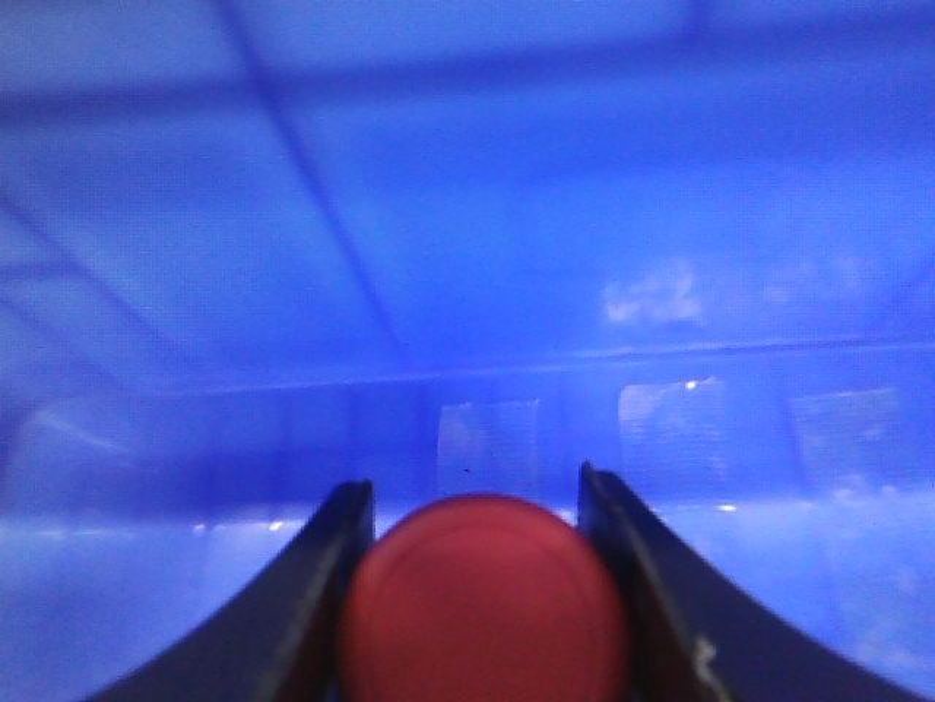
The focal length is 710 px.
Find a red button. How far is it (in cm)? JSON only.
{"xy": [485, 600], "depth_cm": 8.9}
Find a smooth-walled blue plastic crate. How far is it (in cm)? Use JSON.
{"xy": [433, 249], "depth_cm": 15.7}
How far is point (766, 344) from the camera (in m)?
0.202
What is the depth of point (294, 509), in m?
0.212
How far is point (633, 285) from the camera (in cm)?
17.3
